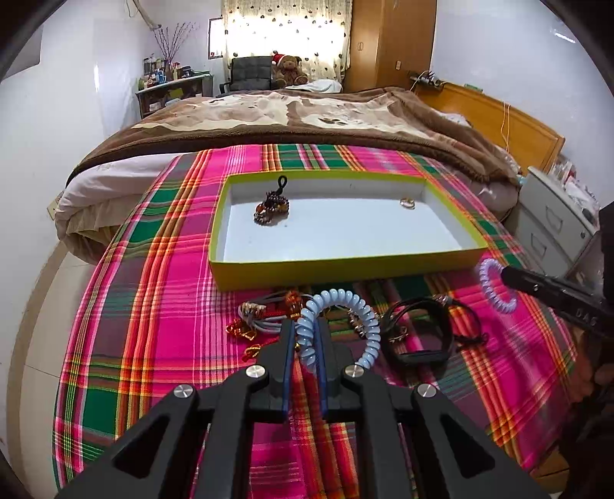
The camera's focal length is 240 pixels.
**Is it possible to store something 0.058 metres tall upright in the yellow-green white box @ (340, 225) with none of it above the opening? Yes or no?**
no

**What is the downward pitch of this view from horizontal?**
44 deg

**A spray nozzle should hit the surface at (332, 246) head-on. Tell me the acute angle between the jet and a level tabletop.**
90 deg

